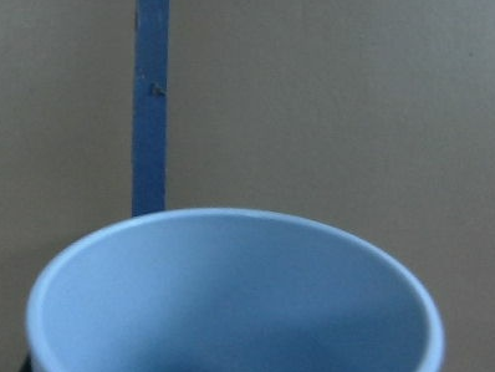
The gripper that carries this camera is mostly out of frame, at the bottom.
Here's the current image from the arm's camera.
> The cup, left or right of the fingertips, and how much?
left by 0.5 cm
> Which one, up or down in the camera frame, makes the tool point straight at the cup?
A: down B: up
B
